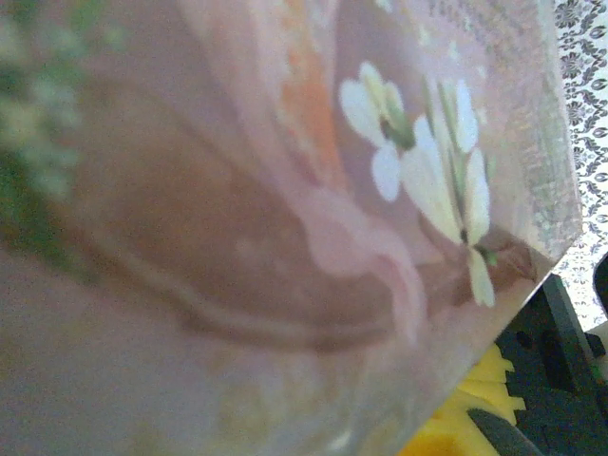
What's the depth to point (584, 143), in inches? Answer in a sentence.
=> Point (584, 143) has a depth from the camera of 19.2 in.
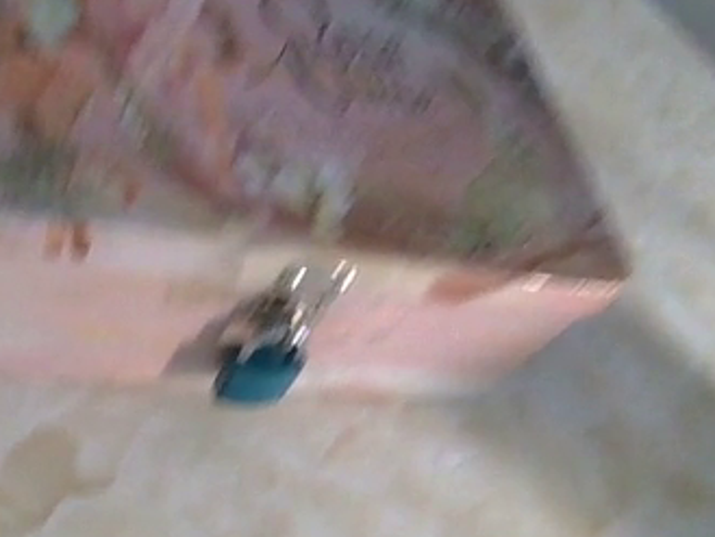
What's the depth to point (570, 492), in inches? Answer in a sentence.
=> Point (570, 492) has a depth from the camera of 14.0 in.
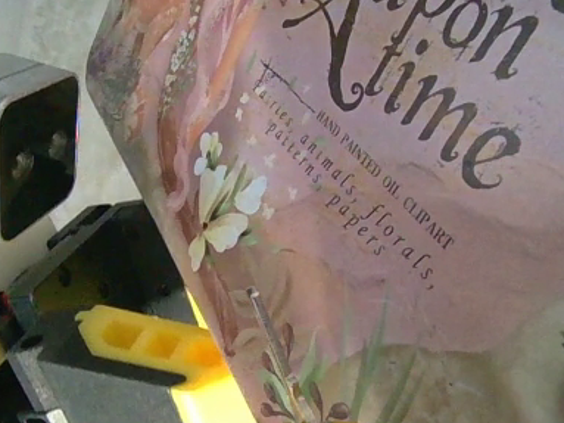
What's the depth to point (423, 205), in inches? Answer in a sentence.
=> Point (423, 205) has a depth from the camera of 3.8 in.
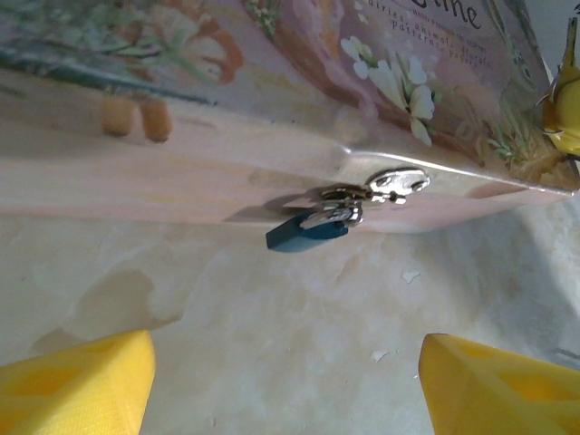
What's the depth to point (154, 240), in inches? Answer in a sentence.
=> Point (154, 240) has a depth from the camera of 5.4 in.
